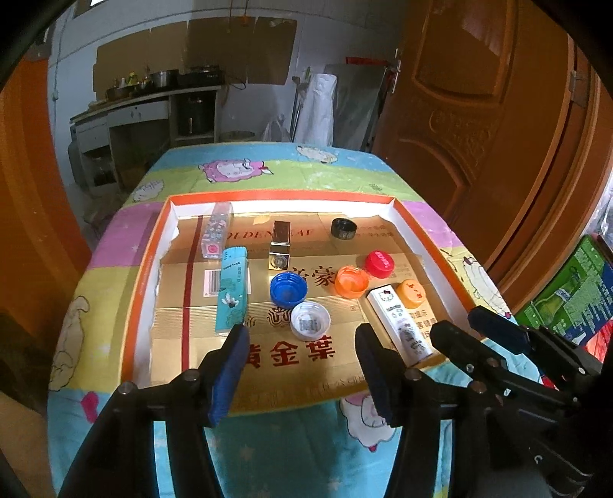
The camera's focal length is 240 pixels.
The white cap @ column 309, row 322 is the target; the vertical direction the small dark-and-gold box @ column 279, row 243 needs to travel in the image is down.
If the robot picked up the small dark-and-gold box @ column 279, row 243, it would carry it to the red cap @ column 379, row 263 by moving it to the right in the frame.
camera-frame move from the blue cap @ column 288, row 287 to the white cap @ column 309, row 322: 17 millimetres to the right, 26 millimetres down and 10 millimetres back
